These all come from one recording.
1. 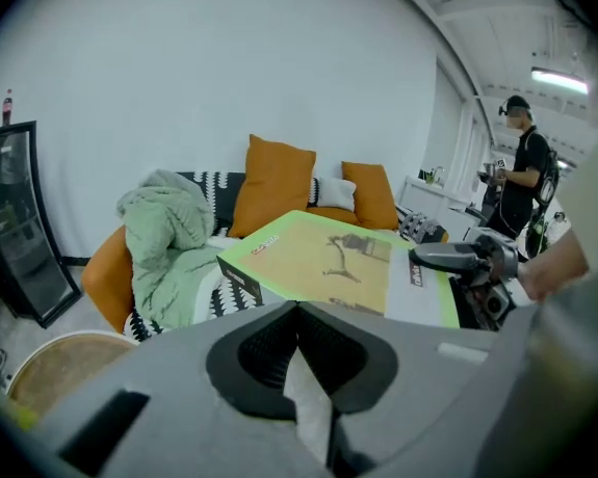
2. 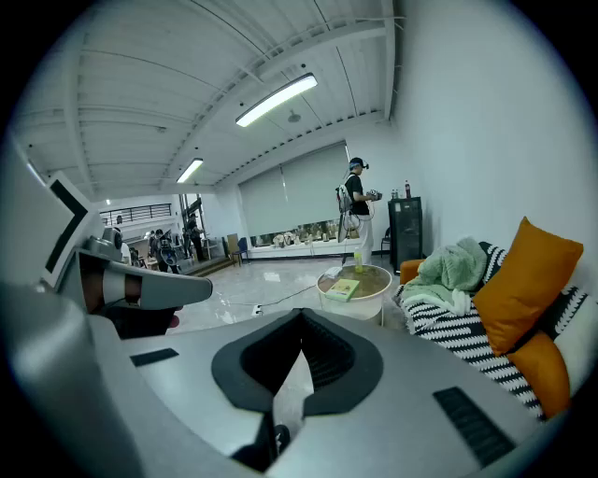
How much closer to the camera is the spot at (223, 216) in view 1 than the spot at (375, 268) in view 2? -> 38.3 cm
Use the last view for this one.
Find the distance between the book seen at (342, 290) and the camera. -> 89.9 cm
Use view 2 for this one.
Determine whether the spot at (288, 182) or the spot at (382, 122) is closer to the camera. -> the spot at (382, 122)
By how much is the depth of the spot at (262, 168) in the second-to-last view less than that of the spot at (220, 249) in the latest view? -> 421.0 cm
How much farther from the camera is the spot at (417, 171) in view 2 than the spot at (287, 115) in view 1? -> 95.6 cm
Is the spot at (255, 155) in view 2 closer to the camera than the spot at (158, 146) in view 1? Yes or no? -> no
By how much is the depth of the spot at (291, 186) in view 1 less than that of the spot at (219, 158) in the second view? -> 217.2 cm
